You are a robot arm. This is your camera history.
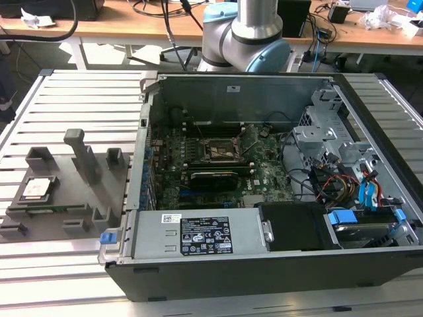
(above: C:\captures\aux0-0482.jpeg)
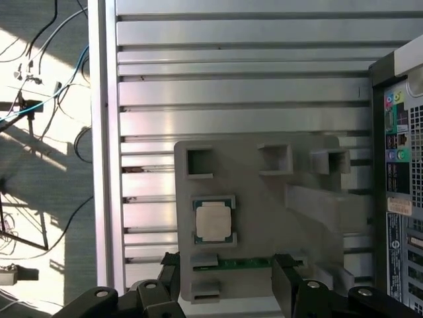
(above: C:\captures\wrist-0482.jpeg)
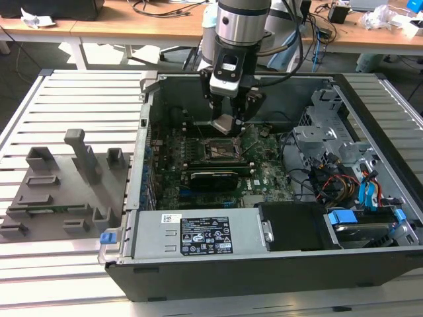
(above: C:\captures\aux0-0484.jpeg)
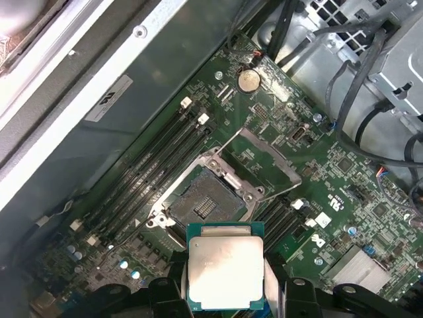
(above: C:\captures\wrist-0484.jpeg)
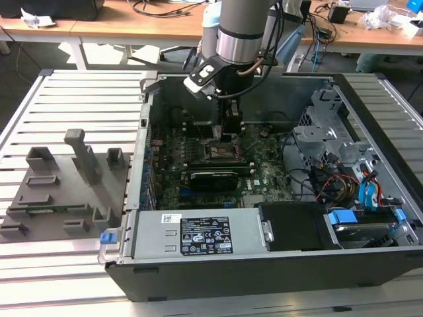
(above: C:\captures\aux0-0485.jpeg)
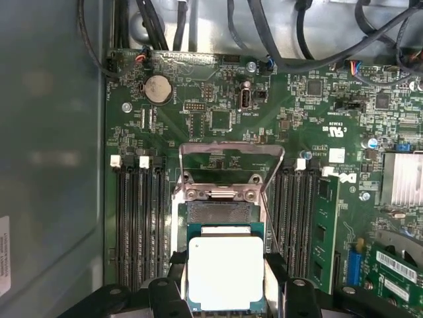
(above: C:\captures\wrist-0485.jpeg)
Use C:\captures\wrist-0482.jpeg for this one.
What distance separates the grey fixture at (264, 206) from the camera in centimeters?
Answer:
Around 34.0 centimetres.
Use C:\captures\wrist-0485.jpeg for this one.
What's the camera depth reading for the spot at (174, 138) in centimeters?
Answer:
Around 20.5 centimetres.
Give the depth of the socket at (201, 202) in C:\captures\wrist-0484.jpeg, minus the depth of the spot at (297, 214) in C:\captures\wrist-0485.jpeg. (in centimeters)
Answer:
3.9 centimetres.
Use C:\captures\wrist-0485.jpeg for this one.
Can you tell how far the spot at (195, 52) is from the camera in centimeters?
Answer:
Around 20.1 centimetres.
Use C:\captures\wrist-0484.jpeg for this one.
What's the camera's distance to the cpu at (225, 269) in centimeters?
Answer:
Around 14.3 centimetres.
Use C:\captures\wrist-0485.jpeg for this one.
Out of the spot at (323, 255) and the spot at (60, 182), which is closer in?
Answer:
The spot at (60, 182).
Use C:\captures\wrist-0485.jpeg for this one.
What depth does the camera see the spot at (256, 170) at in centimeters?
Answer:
Around 21.1 centimetres.
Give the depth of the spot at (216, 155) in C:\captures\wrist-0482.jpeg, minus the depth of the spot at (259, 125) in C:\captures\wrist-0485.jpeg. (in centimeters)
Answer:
12.9 centimetres.
